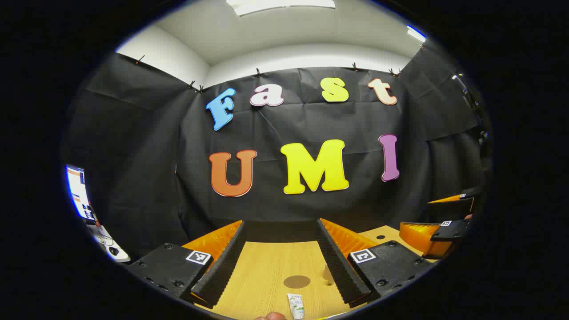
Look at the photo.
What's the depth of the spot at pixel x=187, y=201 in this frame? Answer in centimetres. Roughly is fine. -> 73 centimetres
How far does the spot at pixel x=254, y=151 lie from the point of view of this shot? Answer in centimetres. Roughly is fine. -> 75 centimetres
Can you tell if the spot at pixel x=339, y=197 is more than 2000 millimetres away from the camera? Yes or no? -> no
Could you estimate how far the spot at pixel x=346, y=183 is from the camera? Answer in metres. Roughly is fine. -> 0.68 metres
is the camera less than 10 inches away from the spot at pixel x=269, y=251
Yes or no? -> no
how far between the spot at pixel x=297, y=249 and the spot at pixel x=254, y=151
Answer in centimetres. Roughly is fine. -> 62 centimetres
